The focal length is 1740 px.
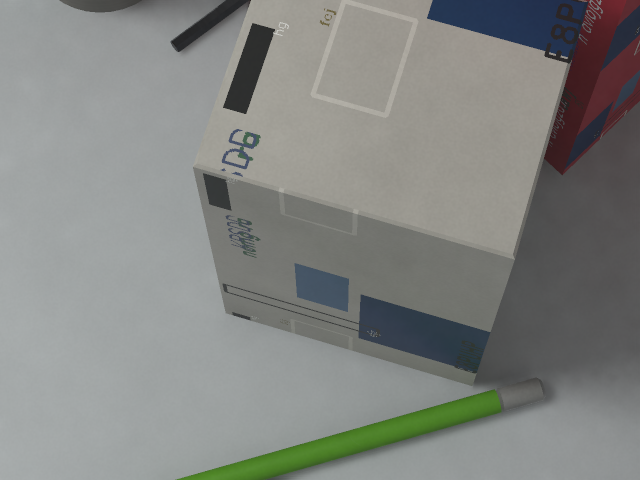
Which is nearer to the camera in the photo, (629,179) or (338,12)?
(338,12)

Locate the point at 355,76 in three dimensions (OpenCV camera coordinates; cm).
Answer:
(0.8, -3.9, 41.5)

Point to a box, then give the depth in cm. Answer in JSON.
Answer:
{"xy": [382, 168], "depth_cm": 40.8}

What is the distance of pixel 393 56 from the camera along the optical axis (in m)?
0.416

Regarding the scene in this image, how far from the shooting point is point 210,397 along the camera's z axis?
0.526 meters

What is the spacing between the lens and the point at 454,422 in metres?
0.517

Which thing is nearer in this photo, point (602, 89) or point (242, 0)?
point (602, 89)

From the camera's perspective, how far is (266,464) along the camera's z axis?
1.681 feet

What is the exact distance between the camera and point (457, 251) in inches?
16.09

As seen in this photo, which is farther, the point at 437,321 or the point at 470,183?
the point at 437,321

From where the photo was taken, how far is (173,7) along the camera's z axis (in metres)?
0.566

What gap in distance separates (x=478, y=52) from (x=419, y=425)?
14.1 cm

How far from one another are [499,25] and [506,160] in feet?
0.114

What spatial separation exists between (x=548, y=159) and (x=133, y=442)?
0.156 meters

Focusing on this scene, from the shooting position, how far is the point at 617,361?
0.528 m

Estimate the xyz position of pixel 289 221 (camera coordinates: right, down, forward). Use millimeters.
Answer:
(-7, -5, 426)

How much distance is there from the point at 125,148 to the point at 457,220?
176 mm

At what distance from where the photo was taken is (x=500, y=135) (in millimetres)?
410
